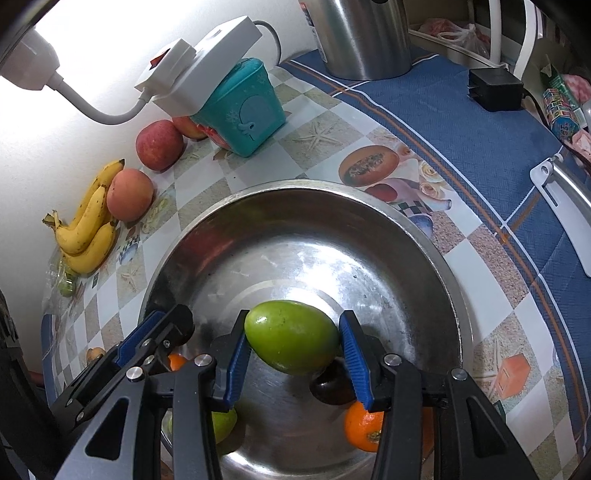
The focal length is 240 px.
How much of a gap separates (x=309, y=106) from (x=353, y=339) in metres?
0.246

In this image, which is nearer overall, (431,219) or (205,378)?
(205,378)

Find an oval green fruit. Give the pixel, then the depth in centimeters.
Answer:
(292, 337), 9.2 centimeters

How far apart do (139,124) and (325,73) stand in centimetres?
30.3

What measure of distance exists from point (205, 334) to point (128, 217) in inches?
7.89

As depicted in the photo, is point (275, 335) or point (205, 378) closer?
point (205, 378)

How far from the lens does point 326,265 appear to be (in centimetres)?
15.6

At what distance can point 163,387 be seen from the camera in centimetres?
6.0

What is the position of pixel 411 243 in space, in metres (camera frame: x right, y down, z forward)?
(0.062, 0.001, 0.114)

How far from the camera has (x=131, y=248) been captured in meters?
0.250

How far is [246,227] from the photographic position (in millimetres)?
176

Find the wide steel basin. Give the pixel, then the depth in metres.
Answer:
(397, 267), 0.127 metres

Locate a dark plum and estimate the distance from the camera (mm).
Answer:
[330,387], 105 mm

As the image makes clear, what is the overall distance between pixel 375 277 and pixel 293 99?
0.238 meters

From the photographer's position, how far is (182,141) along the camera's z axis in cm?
29.3

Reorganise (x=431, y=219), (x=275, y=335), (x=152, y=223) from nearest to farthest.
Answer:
1. (x=275, y=335)
2. (x=431, y=219)
3. (x=152, y=223)

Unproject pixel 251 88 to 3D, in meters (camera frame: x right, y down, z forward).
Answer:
(-0.039, -0.140, 0.179)

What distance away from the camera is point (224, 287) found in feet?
0.583

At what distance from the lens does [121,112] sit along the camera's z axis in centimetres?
26.2

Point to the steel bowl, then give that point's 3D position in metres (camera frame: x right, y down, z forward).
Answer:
(440,269), at (0.073, 0.014, 0.101)

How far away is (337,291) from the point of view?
14.8 centimetres
